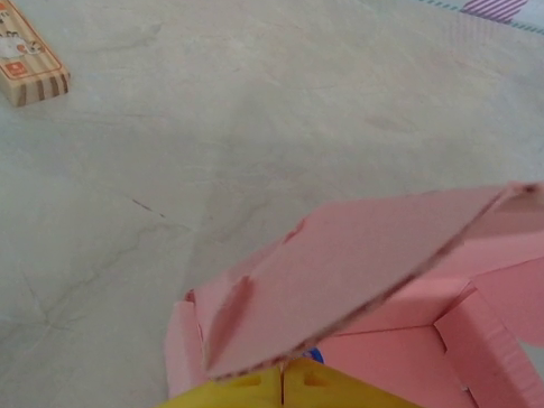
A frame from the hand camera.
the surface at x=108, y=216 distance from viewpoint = 208 mm
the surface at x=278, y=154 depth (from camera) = 271 mm
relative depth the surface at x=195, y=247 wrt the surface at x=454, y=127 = -148 mm
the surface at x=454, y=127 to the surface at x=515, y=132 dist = 78 mm
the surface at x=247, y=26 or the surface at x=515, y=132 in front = the surface at x=247, y=26
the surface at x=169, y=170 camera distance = 235 mm
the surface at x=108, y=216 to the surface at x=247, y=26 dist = 193 mm
